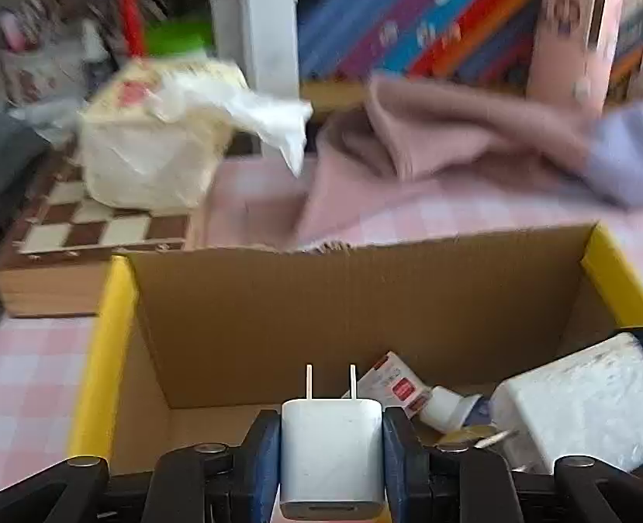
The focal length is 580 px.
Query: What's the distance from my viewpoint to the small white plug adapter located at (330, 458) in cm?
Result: 12.3
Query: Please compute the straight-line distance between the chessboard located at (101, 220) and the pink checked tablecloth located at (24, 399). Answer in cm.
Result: 14.1
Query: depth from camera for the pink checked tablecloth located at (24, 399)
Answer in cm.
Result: 33.7
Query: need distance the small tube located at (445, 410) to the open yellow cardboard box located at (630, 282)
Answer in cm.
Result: 11.8
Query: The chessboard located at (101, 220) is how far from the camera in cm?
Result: 40.3
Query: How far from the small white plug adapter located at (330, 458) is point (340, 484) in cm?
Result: 0.6
